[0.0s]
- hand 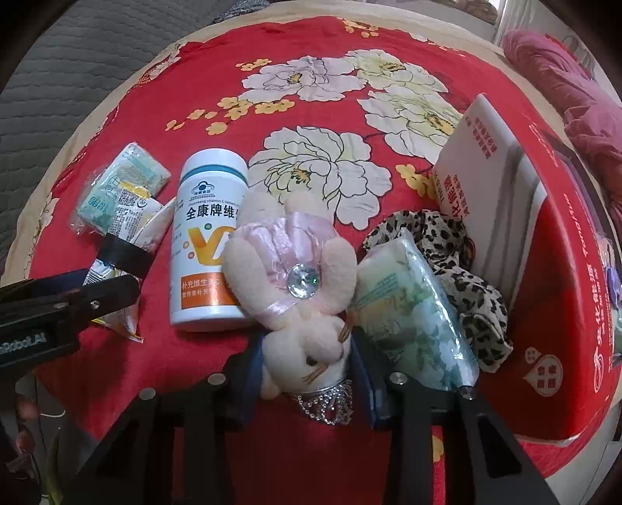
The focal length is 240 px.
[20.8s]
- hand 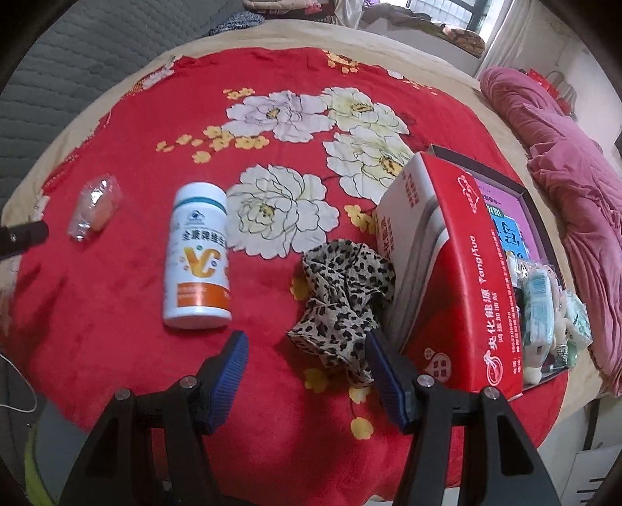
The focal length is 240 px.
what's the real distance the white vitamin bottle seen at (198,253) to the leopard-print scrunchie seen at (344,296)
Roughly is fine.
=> 101 millimetres
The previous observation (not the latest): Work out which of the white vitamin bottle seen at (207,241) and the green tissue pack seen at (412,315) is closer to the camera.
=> The green tissue pack
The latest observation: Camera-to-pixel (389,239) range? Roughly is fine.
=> 177 millimetres
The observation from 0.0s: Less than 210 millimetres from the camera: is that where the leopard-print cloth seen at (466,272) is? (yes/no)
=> Yes
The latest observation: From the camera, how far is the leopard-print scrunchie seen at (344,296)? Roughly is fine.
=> 158 millimetres
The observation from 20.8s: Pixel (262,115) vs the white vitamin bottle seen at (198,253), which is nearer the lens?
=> The white vitamin bottle seen at (198,253)
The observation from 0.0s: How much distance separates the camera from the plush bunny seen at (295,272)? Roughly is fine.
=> 101 millimetres
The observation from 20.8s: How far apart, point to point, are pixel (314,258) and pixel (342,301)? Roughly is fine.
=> 41 millimetres
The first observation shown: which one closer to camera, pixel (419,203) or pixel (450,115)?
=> Pixel (419,203)
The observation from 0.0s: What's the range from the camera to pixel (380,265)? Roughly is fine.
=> 98 millimetres
